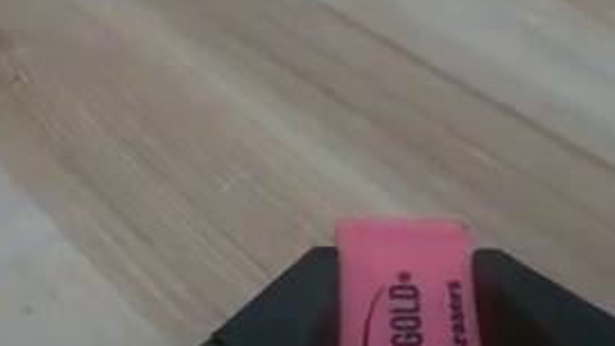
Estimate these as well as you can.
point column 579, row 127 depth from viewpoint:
4.7 in
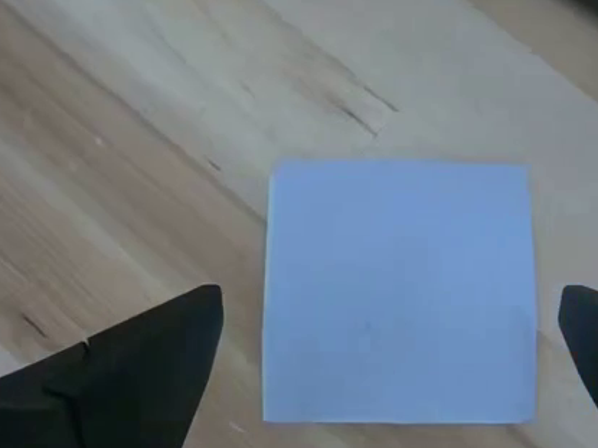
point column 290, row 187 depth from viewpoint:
5.7 in
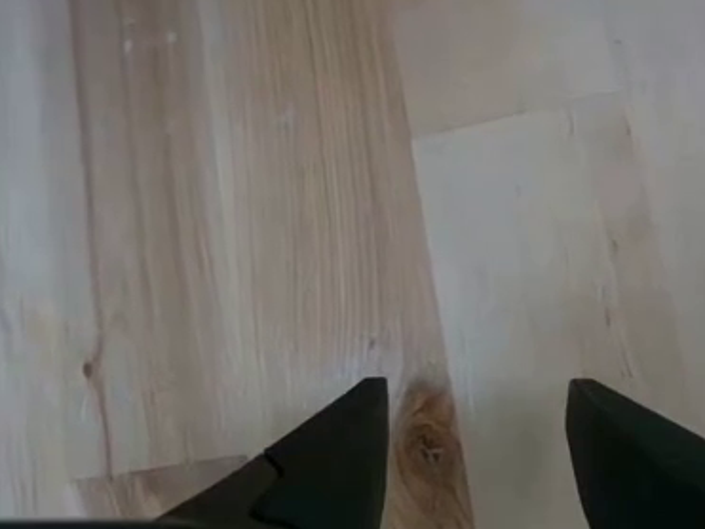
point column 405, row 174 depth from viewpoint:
5.1 in
